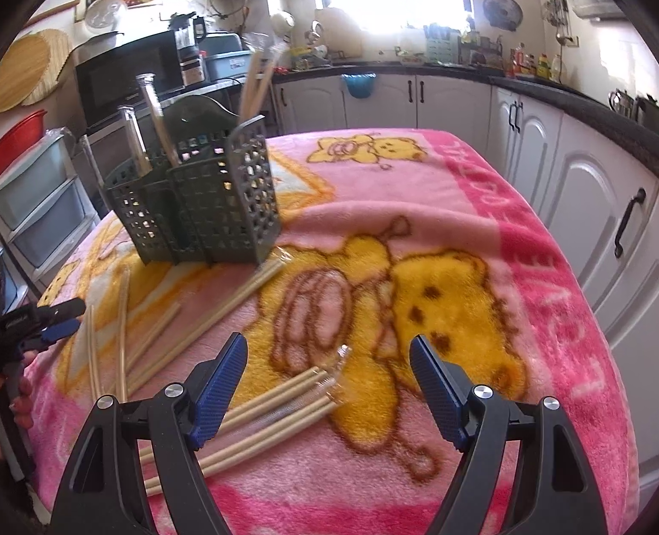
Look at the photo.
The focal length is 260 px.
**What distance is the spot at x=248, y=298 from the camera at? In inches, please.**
8.1 in

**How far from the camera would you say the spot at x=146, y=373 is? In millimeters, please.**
155 mm

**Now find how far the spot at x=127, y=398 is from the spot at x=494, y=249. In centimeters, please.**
33.9 cm

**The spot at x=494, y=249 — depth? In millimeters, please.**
209 mm

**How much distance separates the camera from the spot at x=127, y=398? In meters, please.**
0.139 m

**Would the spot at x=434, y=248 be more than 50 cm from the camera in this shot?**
Nope

